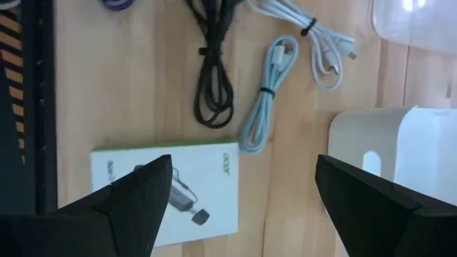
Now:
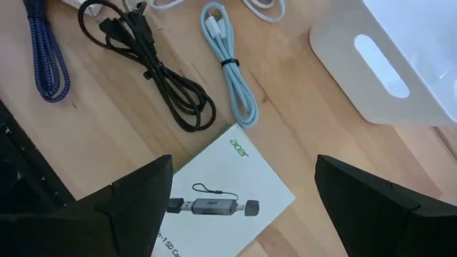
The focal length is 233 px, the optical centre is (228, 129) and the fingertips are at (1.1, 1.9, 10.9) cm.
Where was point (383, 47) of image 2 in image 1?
[384, 169]
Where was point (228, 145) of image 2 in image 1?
[220, 156]
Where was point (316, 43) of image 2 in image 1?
[335, 128]
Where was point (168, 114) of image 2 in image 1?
[192, 95]
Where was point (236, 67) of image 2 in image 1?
[271, 100]
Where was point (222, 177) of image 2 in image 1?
[197, 177]
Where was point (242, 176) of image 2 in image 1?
[213, 187]
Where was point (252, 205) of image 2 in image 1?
[202, 215]
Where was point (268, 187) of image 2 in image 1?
[225, 209]
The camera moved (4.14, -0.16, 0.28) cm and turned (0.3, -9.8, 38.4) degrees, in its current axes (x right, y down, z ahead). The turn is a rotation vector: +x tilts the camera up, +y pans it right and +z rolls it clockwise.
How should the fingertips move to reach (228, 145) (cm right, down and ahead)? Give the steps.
Same point in image 1: (220, 156)
Lens distortion: small
With the camera's turn undone = (220, 156) rotated by (-0.3, 9.8, -38.4) degrees = (276, 144)
Shift in x = 276 − 228 = 48 px
Pixels from centre = 276 − 228 = 48 px
Depth = (focal length × move right − pixels from centre × move ahead) / shift = (233 × 4.14 − 48 × 0.28) / 48 = (964.62 − 13.44) / 48 = 951.18 / 48 = 19.8 cm
Right of the camera = (x − centre x) × depth / focal length = (228 − 228) × 19.8 / 233 = 0.0 cm
Down from the camera = (y − centre y) × depth / focal length = (145 − 129) × 19.8 / 233 = 1.4 cm
From the fingertips = (right, down, depth) − fingertips = (0.0, 1.4, 19.8) − (1.1, 1.9, 10.9) = (-1.1, -0.5, 8.9) cm
Between the fingers? no
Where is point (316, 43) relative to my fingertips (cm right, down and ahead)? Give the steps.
Same point in image 1: (335, 128)
Lens distortion: small
With the camera's turn undone = (335, 128) rotated by (-0.3, 9.8, -38.4) degrees = (358, 43)
Shift in x = 358 − 316 = 42 px
Pixels from centre = 358 − 228 = 130 px
Depth = (focal length × move right − pixels from centre × move ahead) / shift = (233 × 4.14 − 130 × 0.28) / 42 = (964.62 − 36.4) / 42 = 928.22 / 42 = 22.1 cm
Right of the camera ≈ 8.5 cm
Down from the camera ≈ -8.1 cm
From the fingertips = (right, down, depth) − fingertips = (8.5, -8.1, 22.1) − (1.1, 1.9, 10.9) = (7.4, -10.0, 11.2) cm
Between the fingers? no
